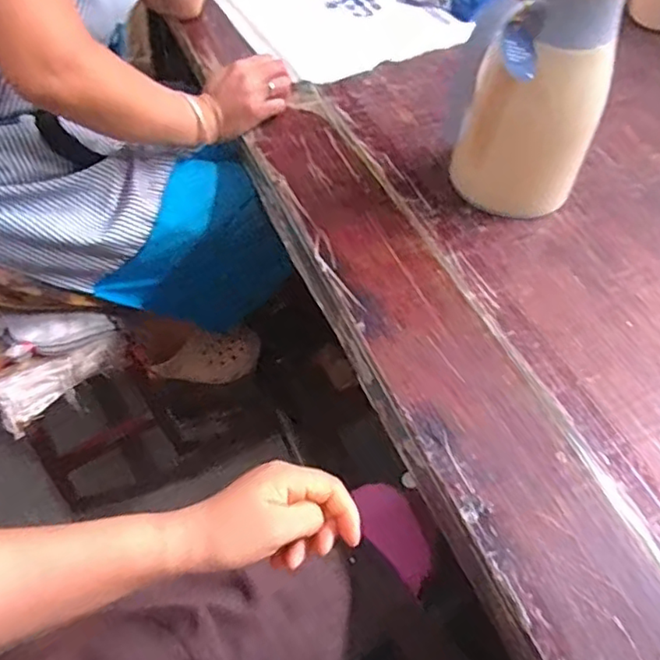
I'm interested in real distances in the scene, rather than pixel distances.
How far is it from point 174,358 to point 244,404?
0.910 ft

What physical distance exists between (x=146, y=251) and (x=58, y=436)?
459mm

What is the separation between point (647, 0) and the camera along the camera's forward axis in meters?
0.932

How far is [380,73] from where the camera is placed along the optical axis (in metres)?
0.854

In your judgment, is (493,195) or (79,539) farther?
(493,195)

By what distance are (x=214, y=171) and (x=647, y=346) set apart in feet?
1.780

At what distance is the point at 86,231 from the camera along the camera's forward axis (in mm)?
699

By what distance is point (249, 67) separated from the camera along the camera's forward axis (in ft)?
2.473

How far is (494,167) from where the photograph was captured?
0.654 meters

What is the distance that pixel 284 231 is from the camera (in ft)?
2.311

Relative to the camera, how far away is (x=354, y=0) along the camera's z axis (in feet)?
3.118

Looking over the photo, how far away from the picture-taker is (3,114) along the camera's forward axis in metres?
0.675

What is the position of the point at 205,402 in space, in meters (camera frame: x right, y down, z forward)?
(-0.267, 0.156, 1.279)

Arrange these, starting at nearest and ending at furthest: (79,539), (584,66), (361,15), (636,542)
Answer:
(79,539) → (636,542) → (584,66) → (361,15)

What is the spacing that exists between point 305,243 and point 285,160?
142 mm

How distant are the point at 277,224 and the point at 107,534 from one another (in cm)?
42.7

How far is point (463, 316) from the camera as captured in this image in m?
0.597

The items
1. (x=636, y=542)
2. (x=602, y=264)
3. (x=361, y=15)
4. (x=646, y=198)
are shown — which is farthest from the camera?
(x=361, y=15)

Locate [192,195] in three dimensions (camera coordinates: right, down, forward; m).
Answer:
(-0.170, -0.167, 0.748)

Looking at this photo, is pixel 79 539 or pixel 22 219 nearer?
pixel 79 539

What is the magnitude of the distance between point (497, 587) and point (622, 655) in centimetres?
9.3

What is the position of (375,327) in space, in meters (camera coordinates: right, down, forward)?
(0.044, -0.002, 0.582)
